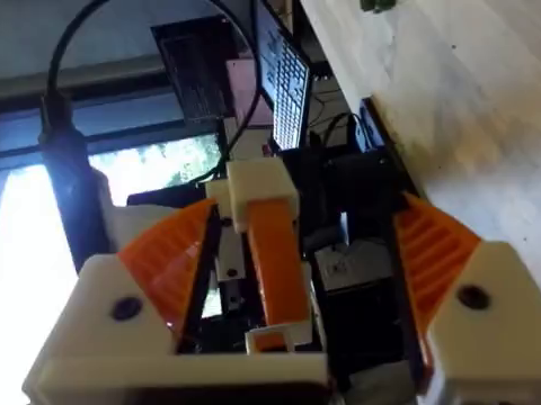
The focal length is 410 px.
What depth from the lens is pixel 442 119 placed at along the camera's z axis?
334 mm

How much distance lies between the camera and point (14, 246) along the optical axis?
10.169 feet

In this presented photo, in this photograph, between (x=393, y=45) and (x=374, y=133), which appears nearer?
(x=393, y=45)

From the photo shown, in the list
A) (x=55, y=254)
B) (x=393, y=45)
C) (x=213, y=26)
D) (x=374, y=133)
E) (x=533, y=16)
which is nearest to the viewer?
(x=533, y=16)

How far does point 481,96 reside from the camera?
0.906ft

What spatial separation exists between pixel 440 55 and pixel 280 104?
831 mm

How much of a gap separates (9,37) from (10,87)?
0.52m

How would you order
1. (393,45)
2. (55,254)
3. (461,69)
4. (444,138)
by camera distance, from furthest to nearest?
(55,254) > (393,45) > (444,138) > (461,69)

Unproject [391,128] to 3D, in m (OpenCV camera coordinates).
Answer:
(0.133, -0.081, 0.446)

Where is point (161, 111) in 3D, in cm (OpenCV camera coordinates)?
(-88.6, -74.3, 340.1)

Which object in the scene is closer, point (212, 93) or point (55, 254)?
point (212, 93)

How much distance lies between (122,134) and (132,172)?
1.090 feet

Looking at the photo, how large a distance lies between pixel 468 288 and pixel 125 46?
352.0cm

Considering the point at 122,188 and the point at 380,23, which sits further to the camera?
the point at 122,188

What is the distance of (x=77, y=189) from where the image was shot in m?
0.29

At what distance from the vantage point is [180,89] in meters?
2.13

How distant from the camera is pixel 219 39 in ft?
6.40

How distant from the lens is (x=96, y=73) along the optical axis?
333.6 centimetres

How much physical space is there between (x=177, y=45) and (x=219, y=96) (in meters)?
0.34

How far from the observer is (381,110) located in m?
0.47

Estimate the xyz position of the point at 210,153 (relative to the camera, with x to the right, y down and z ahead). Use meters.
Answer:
(-0.476, -0.390, 3.293)

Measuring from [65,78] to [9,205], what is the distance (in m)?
1.08

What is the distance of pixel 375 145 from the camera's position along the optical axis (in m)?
0.48
